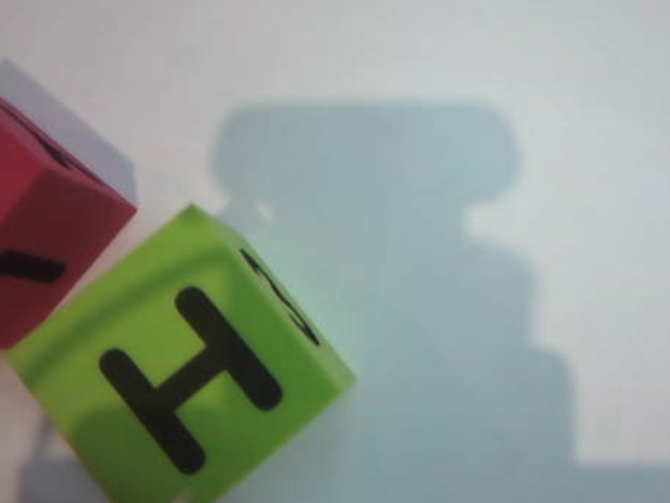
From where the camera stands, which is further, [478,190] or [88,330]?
[478,190]

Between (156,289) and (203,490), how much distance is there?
4.2cm

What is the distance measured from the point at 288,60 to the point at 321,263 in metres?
0.060

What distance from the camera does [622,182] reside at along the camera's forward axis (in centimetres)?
18.5

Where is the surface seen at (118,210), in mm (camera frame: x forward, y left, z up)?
(187, 59, 11)

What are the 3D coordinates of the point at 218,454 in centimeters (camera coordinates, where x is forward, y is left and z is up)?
(13.6, 2.4, -4.1)

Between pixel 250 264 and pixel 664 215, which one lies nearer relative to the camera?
pixel 250 264

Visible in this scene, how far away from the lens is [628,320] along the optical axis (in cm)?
18.0

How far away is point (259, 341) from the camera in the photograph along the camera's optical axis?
138mm

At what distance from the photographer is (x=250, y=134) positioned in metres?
0.195

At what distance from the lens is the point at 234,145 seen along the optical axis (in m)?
0.195

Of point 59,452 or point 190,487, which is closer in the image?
point 190,487

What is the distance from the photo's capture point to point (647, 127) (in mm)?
186

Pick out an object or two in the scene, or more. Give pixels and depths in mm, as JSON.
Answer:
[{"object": "green block", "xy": [181, 372], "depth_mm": 138}]

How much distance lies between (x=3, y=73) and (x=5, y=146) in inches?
2.70

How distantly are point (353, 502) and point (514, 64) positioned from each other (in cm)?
13.2

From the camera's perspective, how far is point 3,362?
0.193 metres

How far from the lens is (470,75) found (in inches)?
7.56
